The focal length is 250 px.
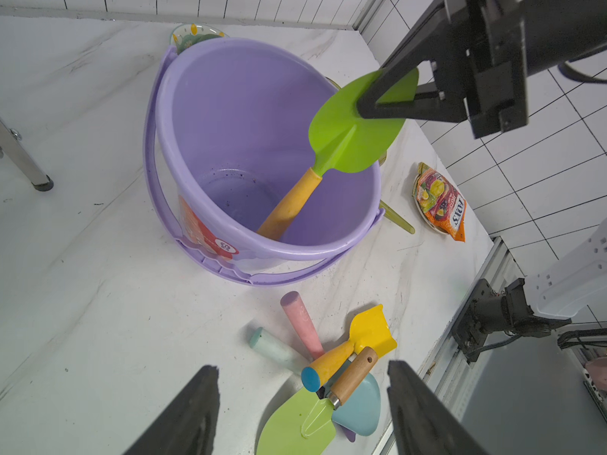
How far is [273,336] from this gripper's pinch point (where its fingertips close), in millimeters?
236

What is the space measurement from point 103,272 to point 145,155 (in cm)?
13.9

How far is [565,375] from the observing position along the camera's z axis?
2.209 ft

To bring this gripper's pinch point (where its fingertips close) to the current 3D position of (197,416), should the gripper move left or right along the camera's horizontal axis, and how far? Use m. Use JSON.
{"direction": "left", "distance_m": 0.028}

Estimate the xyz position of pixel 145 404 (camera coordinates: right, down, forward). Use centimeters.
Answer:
(-15.8, 16.5, 24.8)

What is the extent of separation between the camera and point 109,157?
1.000ft

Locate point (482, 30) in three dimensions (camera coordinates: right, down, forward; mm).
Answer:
(91, -94, 134)

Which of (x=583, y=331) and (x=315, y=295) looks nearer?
(x=315, y=295)

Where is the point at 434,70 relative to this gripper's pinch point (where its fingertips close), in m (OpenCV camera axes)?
(0.079, -0.136, 0.056)

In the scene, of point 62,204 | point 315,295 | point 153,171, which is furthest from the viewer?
point 315,295

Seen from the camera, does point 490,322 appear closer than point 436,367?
No

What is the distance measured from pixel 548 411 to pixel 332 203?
71.1 cm

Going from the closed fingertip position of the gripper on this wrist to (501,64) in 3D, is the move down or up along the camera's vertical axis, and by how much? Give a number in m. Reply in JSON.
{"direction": "up", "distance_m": 0.125}

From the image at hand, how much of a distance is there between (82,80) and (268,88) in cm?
25.1

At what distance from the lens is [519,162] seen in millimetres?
650

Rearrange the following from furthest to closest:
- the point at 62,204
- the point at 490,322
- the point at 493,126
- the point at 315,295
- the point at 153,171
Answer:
the point at 490,322 > the point at 315,295 > the point at 62,204 > the point at 153,171 > the point at 493,126

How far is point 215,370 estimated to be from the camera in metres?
0.09

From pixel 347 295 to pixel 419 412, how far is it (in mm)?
355

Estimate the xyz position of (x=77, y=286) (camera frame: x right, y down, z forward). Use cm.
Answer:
(-22.9, 5.6, 25.1)

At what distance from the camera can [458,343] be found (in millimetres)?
501

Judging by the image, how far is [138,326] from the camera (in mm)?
265

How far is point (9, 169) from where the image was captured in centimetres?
25.3

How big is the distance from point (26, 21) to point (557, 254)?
109.3 centimetres

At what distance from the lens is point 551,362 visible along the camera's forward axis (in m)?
0.66

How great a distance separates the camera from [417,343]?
0.46m

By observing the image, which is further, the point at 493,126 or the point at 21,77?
the point at 21,77

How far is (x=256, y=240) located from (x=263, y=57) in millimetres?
181
